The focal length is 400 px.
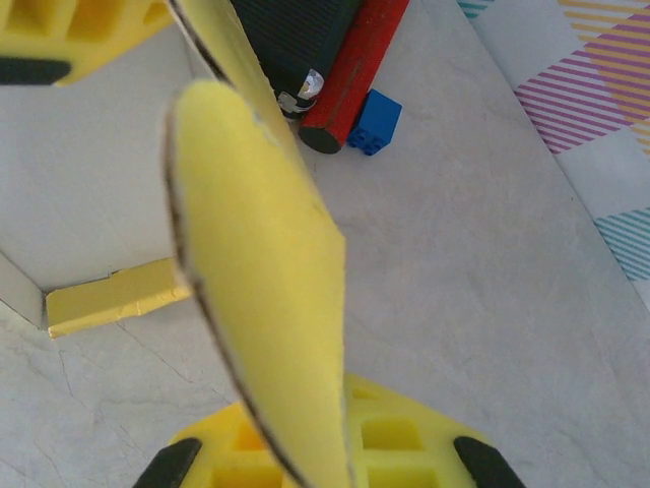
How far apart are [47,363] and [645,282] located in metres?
0.585

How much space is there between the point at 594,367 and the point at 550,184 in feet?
0.668

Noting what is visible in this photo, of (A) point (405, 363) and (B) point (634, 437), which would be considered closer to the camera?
(A) point (405, 363)

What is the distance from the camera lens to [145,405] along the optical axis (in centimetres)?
27.4

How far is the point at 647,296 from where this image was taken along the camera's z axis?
46.0 centimetres

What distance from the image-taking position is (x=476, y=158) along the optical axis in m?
0.407

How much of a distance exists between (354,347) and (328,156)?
0.165 m

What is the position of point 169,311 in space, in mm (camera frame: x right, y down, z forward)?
(-109, 48, 287)

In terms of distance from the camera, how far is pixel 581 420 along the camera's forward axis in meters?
0.410

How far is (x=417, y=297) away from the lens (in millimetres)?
361

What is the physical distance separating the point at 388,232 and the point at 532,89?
9.38 inches

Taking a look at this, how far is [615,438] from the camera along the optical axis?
42.4 centimetres

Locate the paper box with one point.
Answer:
(270, 295)

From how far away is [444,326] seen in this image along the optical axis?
1.203 feet

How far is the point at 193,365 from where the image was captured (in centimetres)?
28.8

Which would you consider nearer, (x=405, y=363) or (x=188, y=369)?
(x=188, y=369)

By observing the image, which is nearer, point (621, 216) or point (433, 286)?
point (433, 286)

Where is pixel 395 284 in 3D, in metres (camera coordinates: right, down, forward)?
(0.067, 0.034, 0.355)
